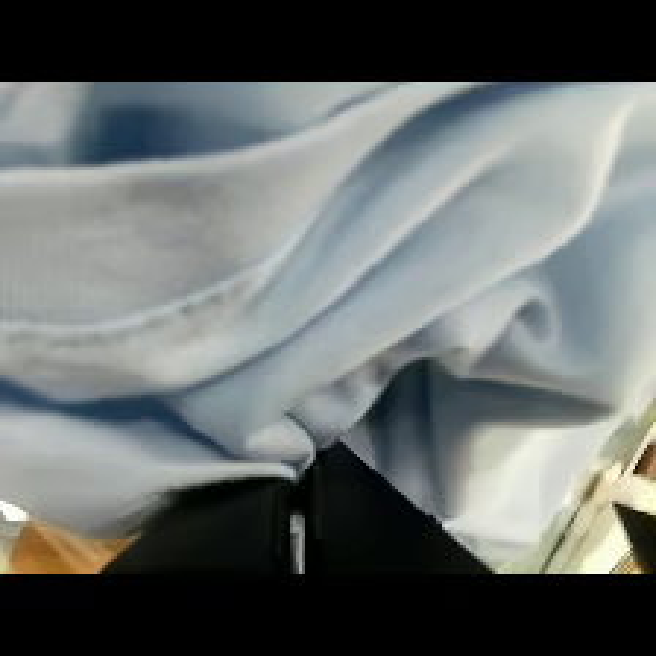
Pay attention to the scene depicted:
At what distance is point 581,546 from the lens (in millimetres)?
736

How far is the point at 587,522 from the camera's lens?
0.716 meters

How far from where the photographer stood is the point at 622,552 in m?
0.810
